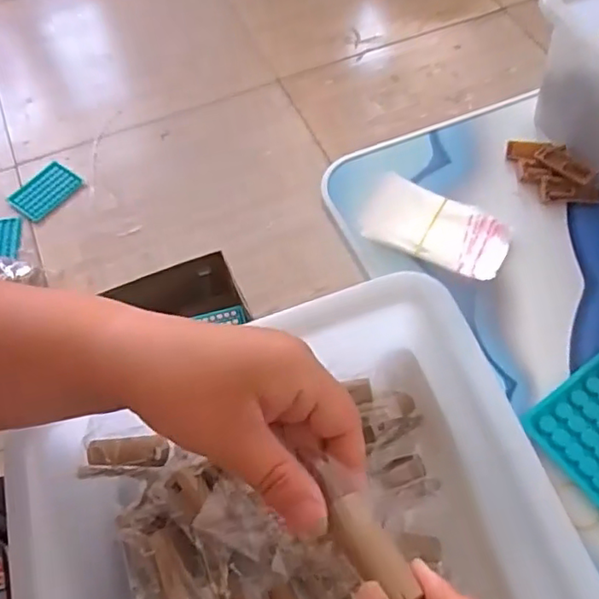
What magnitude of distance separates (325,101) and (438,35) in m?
0.355

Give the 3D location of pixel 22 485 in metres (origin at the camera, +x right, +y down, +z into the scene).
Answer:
(-0.168, 0.113, 0.354)

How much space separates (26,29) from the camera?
58.07 inches

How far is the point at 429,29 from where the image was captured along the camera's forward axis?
1.442 m

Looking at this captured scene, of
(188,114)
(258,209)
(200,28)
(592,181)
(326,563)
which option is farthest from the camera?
(200,28)

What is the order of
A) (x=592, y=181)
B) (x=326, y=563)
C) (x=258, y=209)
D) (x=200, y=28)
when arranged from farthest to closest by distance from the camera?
(x=200, y=28) → (x=258, y=209) → (x=592, y=181) → (x=326, y=563)

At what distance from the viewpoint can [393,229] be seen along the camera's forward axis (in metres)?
0.463

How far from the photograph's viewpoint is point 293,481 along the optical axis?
246 mm

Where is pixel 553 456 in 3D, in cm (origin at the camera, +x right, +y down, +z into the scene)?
(16.6, 10.3, 38.0)

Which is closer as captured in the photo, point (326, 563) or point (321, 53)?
point (326, 563)

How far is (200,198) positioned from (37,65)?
61.0 centimetres

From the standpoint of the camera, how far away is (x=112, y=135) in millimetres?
1274

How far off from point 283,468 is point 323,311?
146 millimetres

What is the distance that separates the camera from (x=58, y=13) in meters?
1.481

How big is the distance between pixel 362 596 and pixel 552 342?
0.845ft

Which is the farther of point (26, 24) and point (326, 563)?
point (26, 24)

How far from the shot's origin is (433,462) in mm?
414

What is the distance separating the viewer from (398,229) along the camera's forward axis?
0.462 metres

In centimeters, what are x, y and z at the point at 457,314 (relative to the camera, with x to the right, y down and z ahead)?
(9.9, 0.9, 36.5)

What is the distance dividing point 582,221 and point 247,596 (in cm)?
38.7

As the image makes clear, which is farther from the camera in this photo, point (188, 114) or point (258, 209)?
point (188, 114)

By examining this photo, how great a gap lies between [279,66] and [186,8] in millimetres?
311

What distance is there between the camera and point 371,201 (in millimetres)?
479
